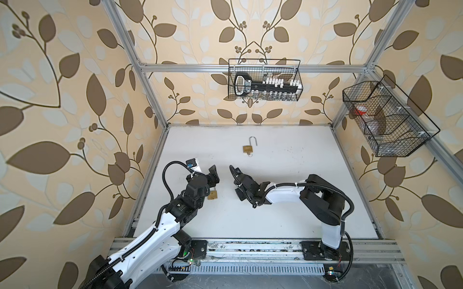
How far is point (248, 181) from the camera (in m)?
0.722
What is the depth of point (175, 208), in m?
0.573
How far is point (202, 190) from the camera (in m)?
0.593
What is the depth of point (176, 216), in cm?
54.6
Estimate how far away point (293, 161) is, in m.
1.048
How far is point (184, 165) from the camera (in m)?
0.671
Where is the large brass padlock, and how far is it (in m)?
(246, 148), 1.084 m
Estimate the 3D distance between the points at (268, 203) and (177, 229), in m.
0.325
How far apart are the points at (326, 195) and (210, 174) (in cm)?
41.1
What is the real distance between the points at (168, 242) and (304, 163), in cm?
78.4
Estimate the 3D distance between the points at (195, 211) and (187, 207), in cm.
3.1
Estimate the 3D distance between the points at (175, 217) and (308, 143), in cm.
89.0
